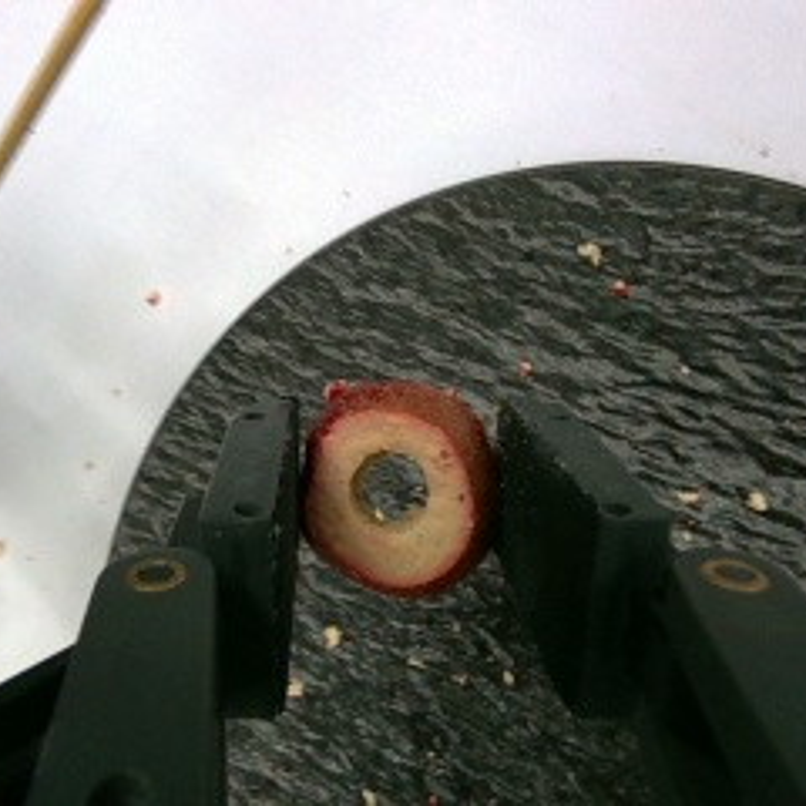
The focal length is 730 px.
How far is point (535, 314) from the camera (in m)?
0.165
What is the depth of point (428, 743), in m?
0.155
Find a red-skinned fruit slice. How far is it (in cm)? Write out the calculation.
Pixel: (391, 421)
Edge pixels: (401, 384), (401, 596)
Size in pixels = 596 − 384 = 212 px
Actual size ≈ 2.5 cm
Depth = focal length × actual size ÷ size in pixels = 730 × 2.5 ÷ 212 = 8.6 cm
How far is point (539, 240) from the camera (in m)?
0.166
